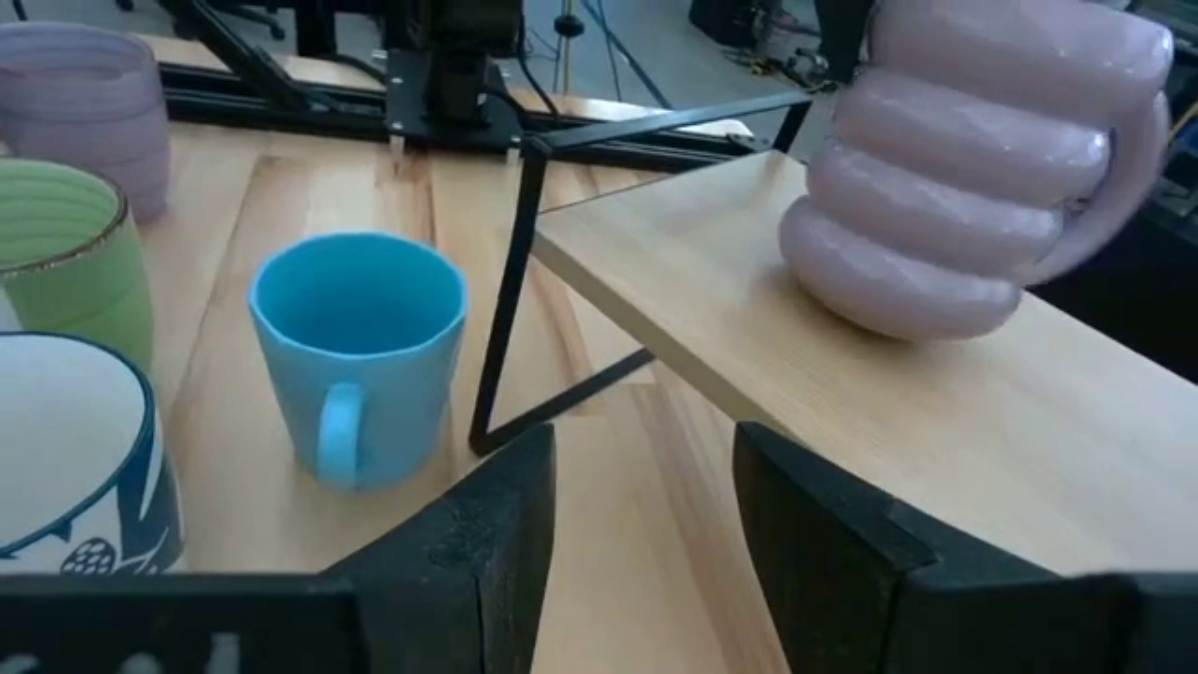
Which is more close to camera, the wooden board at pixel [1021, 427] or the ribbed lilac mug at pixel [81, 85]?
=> the wooden board
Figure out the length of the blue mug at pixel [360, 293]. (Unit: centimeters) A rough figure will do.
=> 12 cm
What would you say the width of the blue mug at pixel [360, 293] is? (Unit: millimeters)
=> 80 mm
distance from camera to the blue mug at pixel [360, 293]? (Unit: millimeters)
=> 304 mm
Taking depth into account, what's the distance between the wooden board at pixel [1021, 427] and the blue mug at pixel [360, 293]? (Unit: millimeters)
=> 293 mm
